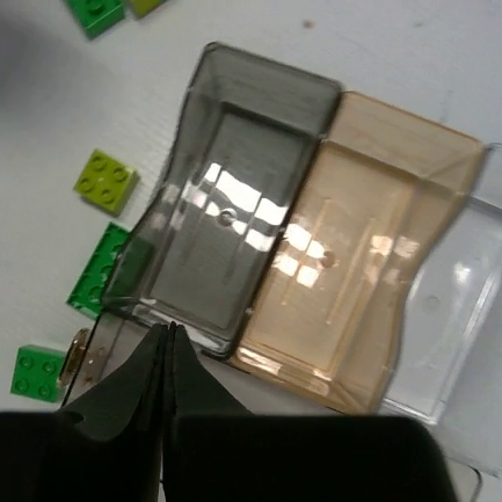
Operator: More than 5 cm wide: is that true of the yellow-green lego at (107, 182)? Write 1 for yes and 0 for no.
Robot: 0
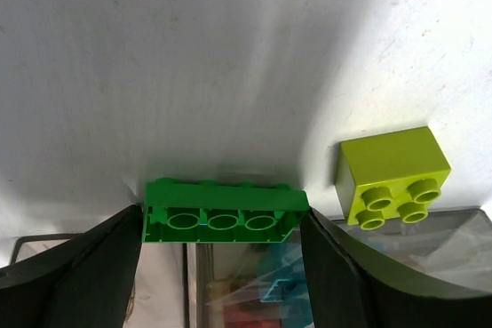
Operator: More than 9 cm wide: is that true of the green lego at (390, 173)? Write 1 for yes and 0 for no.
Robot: 0
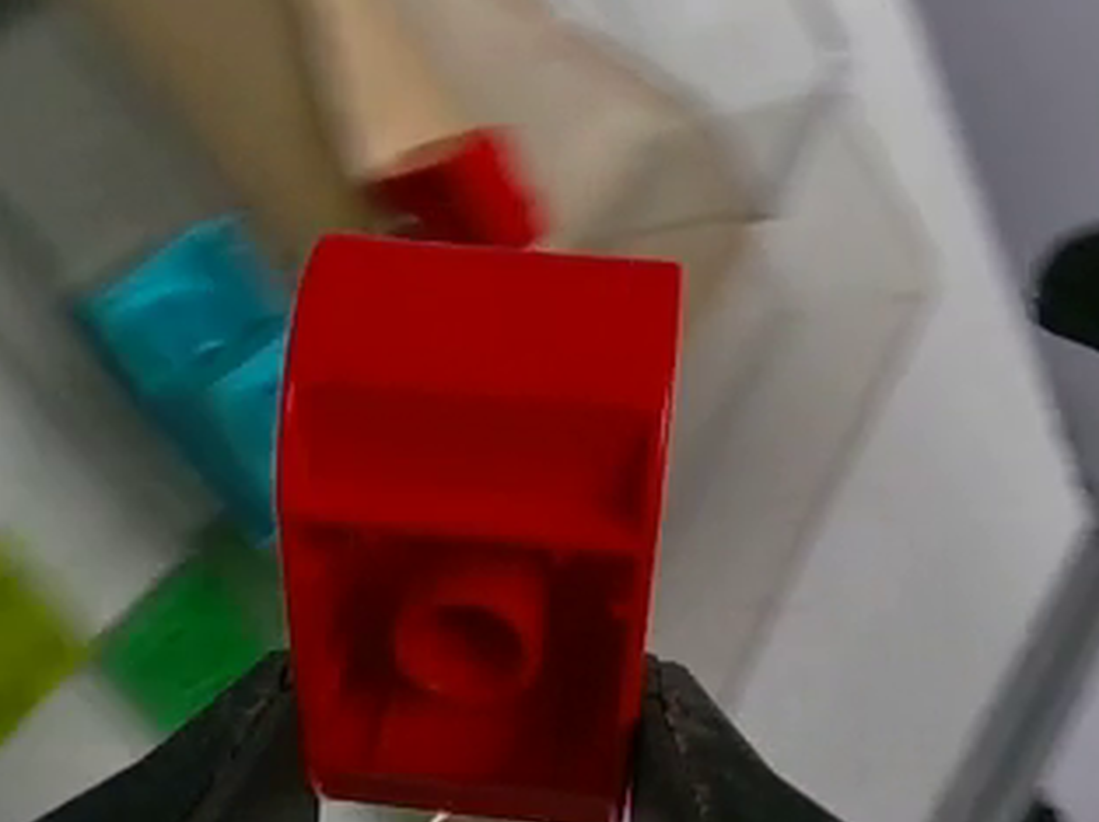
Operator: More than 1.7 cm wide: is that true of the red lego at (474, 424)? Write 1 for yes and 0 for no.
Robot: 1
